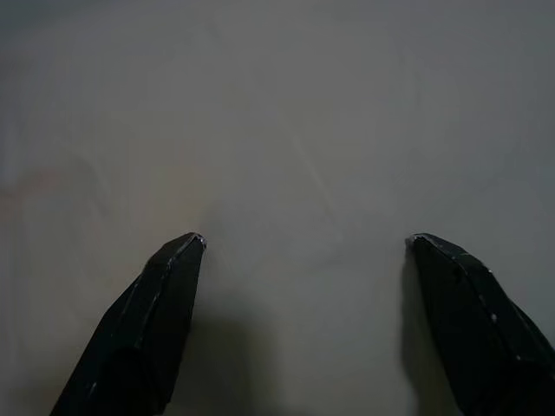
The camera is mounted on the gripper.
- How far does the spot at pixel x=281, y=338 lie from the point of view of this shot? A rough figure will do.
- Its depth is about 101 mm.
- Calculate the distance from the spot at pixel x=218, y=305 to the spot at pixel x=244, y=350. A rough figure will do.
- roughly 16 mm
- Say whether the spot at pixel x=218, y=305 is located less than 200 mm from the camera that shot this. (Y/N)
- Y
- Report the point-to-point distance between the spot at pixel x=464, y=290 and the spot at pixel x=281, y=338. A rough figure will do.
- Approximately 50 mm.
